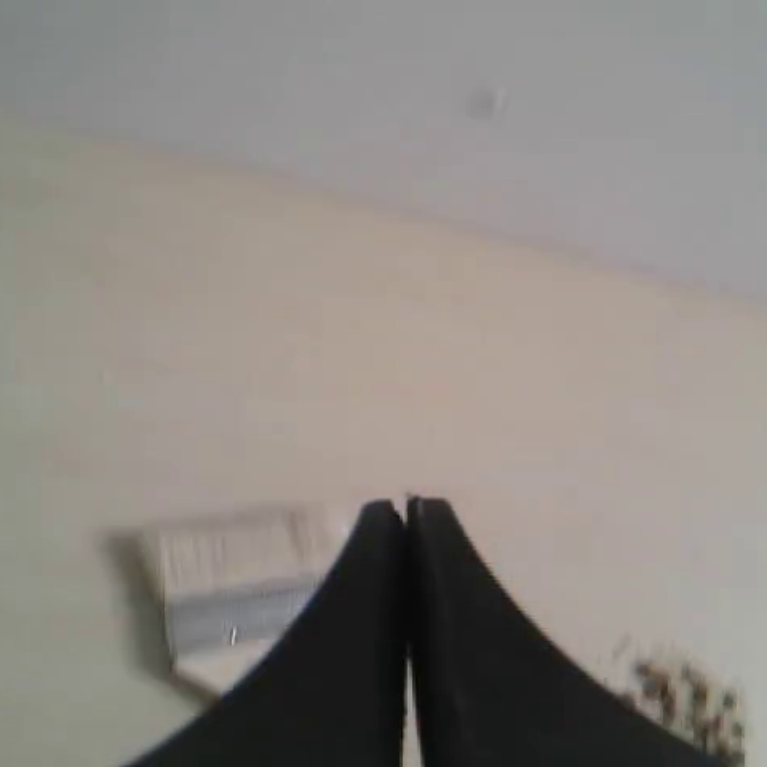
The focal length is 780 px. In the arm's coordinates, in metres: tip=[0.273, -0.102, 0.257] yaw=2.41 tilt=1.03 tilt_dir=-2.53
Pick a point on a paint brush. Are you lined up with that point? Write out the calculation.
Paint brush: pixel (234, 585)
Spot straight below the gripper: below the image
Offset right in the image ≈ 0.017 m
Offset up in the image ≈ 0.086 m
Image right, in the arm's axes = (cos(yaw), sin(yaw)) = (cos(2.41), sin(2.41)) = (-0.744, 0.668)
Image up, in the arm's axes = (-sin(yaw), cos(yaw)) = (-0.668, -0.744)
Move = offset right × image right + offset up × image up = 0.017 × (-0.744, 0.668) + 0.086 × (-0.668, -0.744) = (-0.070, -0.053) m
Goal = tip + move = (0.273, -0.102) + (-0.070, -0.053) = (0.203, -0.155) m
Distance to move = √((-0.070)² + (-0.053)²) = 0.088 m
Lined up (within 0.02 m)? 0.088 ≥ 0.02, so no
